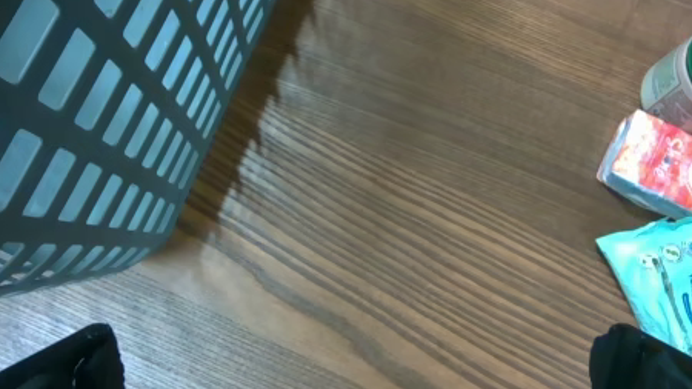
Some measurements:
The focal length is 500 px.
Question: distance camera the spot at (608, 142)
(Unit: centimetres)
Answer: 37 cm.

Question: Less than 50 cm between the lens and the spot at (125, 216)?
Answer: Yep

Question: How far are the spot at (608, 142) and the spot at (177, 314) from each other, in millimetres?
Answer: Roughly 340 mm.

